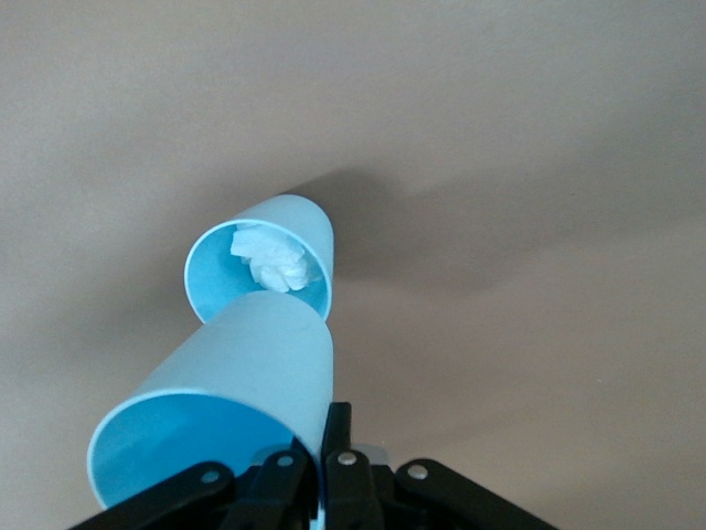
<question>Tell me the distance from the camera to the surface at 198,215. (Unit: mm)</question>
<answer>291</answer>
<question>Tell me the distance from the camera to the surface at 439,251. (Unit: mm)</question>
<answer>290</answer>
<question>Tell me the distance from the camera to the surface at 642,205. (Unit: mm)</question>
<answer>264</answer>
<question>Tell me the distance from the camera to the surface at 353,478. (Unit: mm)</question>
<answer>107</answer>
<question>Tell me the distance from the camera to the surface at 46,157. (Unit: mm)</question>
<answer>281</answer>
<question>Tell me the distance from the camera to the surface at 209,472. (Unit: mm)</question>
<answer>109</answer>
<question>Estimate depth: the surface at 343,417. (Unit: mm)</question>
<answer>145</answer>
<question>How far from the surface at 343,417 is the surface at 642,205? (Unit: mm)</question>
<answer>236</answer>
